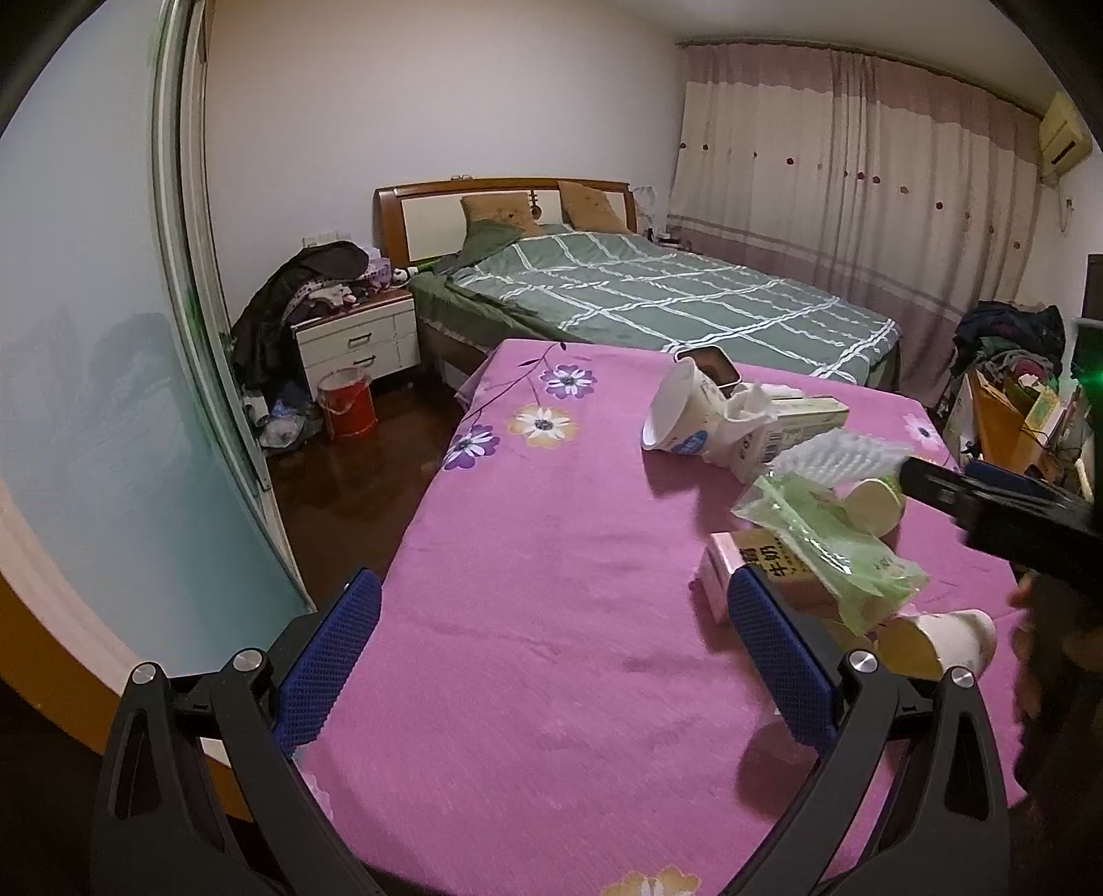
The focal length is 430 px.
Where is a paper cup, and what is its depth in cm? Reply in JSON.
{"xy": [687, 406], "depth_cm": 33.6}
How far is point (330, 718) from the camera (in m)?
0.181
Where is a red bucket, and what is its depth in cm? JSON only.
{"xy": [346, 406], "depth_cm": 163.5}
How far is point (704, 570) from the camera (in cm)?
26.0
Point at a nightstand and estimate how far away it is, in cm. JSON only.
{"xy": [373, 337], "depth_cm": 177.8}
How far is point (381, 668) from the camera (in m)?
0.213
